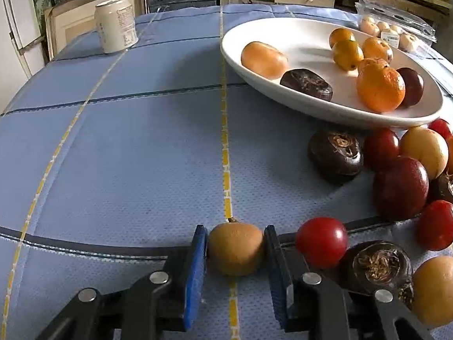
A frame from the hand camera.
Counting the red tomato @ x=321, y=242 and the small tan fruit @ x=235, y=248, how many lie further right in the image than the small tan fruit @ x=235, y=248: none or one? one
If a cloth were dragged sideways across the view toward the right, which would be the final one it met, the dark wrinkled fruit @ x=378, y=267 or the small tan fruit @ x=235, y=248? the dark wrinkled fruit
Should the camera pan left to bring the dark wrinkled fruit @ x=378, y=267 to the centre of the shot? no
